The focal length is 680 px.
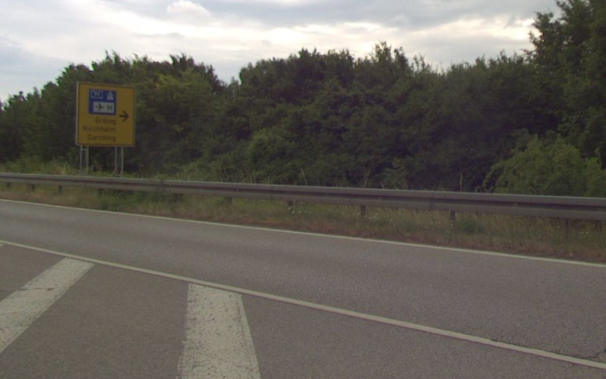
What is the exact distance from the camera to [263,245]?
425 inches

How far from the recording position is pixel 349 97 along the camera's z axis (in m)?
27.6

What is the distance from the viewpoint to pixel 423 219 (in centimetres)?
1169

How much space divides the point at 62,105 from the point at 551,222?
104 ft

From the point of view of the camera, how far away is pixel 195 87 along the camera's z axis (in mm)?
35466

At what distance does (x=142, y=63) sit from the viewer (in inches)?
1580

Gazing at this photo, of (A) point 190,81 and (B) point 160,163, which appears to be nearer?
(B) point 160,163

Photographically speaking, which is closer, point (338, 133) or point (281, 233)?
point (281, 233)

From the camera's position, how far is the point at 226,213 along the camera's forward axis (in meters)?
14.6

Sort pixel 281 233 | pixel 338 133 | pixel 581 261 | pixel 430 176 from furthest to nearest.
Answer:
pixel 338 133 → pixel 430 176 → pixel 281 233 → pixel 581 261

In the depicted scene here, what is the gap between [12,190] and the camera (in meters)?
24.3

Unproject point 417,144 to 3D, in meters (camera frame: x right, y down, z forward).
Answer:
(3.99, -1.51, 23.27)

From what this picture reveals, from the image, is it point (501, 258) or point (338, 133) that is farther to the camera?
point (338, 133)

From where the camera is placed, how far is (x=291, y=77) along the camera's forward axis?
33.2 metres

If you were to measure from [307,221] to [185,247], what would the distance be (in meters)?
2.65

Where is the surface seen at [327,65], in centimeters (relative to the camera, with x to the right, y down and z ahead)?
(122, -581, 3240)

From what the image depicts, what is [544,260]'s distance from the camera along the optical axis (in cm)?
866

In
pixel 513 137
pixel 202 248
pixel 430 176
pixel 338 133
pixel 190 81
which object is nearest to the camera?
pixel 202 248

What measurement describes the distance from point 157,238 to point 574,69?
17119mm

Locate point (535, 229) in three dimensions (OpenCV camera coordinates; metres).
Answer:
(3.44, 0.57, 9.88)

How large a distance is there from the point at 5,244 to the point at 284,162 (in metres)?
16.1

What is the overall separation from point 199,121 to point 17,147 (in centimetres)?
1749

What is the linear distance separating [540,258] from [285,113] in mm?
21143
